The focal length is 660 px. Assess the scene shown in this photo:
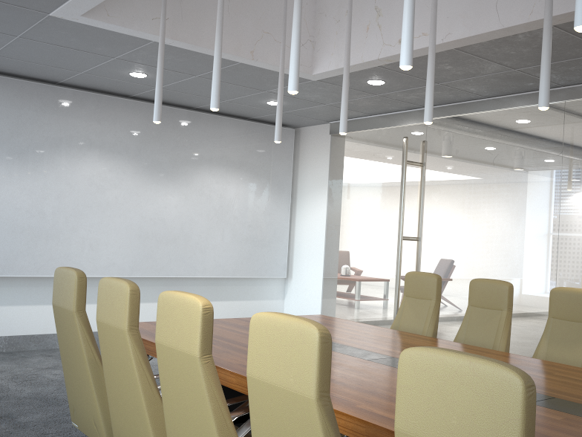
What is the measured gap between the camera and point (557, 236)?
7.21 metres

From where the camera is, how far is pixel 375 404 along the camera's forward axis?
322 centimetres

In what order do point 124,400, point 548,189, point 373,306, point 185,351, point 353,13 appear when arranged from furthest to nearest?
point 373,306, point 548,189, point 353,13, point 124,400, point 185,351

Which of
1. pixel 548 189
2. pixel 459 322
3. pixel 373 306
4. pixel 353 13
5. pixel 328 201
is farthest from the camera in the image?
pixel 328 201

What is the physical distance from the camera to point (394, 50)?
636 cm

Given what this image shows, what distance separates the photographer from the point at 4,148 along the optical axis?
8.27 metres

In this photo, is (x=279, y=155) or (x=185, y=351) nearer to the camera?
(x=185, y=351)

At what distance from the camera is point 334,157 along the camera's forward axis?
406 inches

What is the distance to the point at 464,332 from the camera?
588cm

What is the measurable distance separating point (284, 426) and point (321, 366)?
13.4 inches

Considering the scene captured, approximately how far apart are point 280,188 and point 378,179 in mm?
1952

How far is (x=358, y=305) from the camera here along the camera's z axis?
31.7 feet

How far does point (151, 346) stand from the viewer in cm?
465

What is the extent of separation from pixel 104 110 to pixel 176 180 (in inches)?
55.6

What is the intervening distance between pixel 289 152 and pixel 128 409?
7572 mm

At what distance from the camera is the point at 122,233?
921 centimetres

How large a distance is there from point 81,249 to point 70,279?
4.83m

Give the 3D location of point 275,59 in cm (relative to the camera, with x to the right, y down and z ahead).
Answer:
(-17, -170, 705)

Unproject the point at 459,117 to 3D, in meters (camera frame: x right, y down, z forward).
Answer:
(2.16, -1.30, 8.40)

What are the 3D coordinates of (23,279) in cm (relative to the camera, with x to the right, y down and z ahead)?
(-346, 78, 862)

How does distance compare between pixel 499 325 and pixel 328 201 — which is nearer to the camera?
pixel 499 325

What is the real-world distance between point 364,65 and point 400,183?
267 cm

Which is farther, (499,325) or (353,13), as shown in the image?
(353,13)
